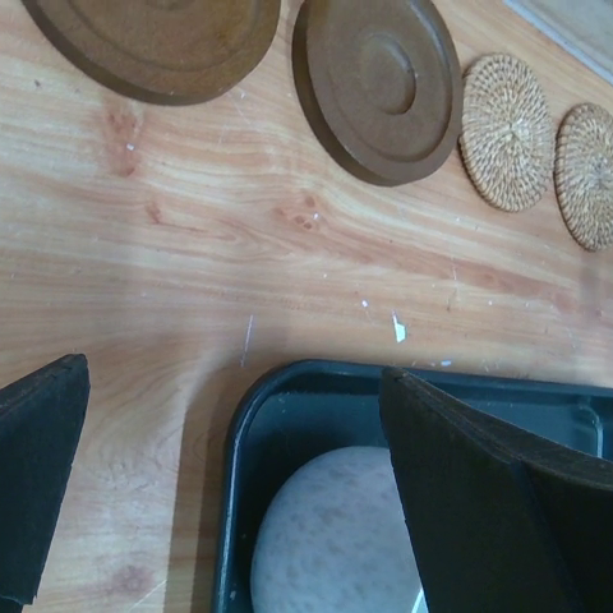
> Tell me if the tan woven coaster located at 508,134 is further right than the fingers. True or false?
True
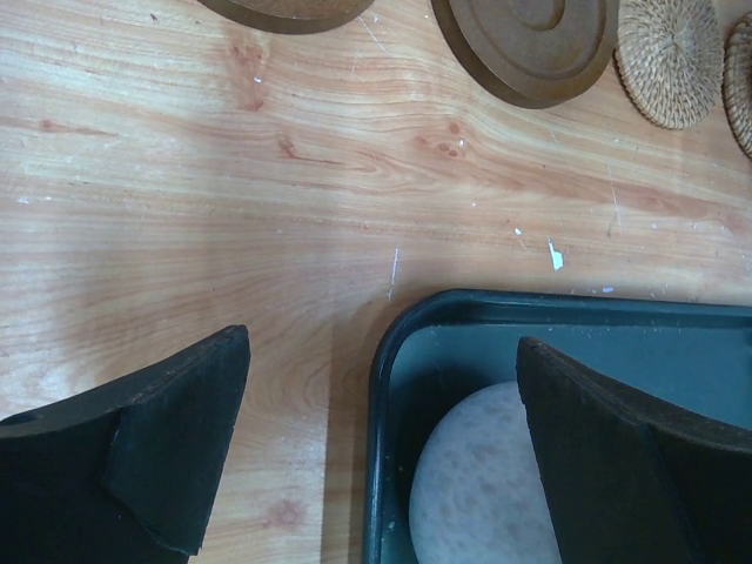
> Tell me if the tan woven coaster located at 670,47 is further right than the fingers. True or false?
True
